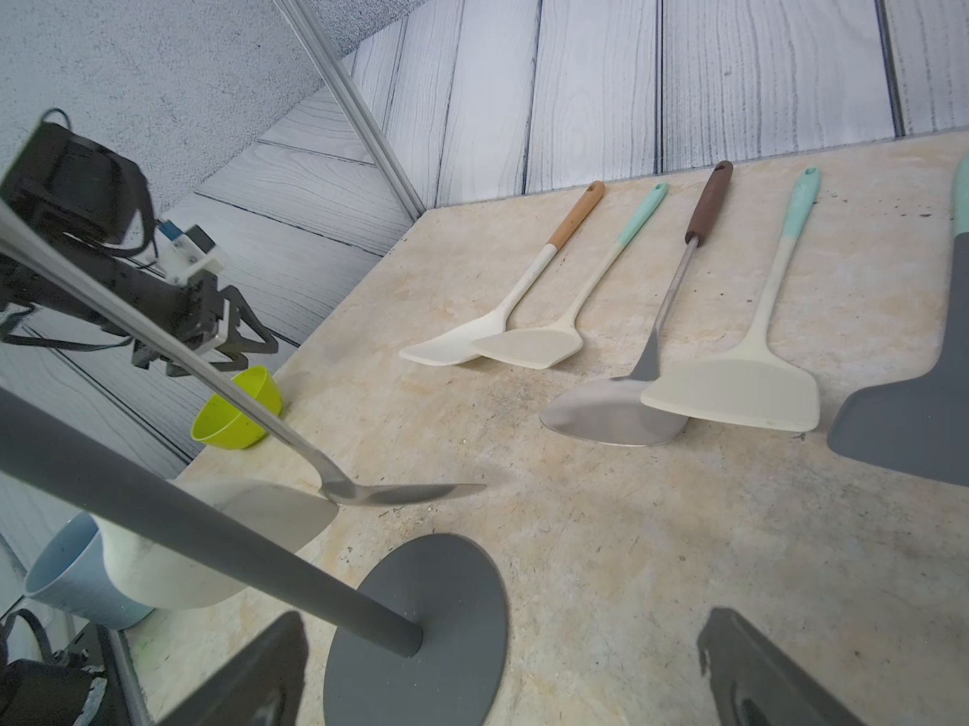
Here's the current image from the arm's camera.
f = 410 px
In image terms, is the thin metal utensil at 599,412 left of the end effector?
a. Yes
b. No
b. No

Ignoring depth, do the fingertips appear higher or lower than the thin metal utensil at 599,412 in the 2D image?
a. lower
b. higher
a. lower

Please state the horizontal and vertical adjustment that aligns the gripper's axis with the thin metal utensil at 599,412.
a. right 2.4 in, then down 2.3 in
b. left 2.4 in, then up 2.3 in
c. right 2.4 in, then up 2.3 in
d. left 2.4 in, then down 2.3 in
a. right 2.4 in, then down 2.3 in

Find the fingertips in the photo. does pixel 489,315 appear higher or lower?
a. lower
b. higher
b. higher

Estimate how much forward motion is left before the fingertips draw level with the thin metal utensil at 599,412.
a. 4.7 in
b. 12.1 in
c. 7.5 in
c. 7.5 in

